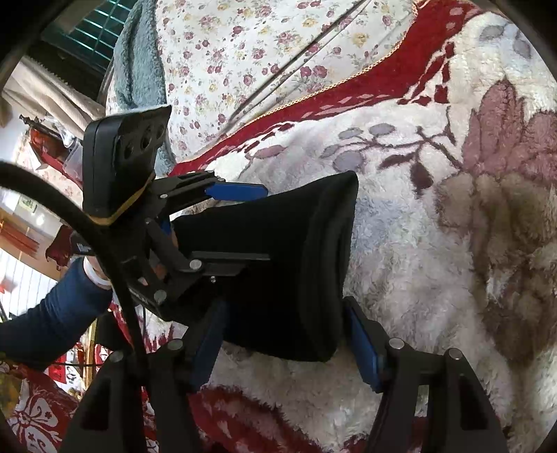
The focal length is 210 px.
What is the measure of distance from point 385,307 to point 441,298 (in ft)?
0.107

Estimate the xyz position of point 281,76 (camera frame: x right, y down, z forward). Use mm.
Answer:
(2, -312, 302)

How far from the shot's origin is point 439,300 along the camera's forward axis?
0.087 metres

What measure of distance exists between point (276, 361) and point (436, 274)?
109 mm

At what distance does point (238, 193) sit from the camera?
0.650ft

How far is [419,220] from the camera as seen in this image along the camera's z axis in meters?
0.112

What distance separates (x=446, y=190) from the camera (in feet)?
0.359

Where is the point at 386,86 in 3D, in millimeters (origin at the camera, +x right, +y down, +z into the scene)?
(146, -222, 206)

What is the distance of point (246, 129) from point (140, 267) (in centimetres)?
37.8

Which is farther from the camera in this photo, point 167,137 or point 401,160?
point 167,137

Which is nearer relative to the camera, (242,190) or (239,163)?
(242,190)

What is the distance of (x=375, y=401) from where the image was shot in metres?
0.080

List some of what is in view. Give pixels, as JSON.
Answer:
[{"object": "grey-blue towel", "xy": [139, 70]}, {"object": "flowered bedsheet", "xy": [264, 45]}, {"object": "pants", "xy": [306, 264]}]

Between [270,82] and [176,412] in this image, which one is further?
[270,82]

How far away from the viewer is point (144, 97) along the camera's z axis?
0.450m

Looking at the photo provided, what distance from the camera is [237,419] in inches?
4.68

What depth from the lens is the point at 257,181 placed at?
223 mm

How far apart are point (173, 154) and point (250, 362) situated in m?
0.655
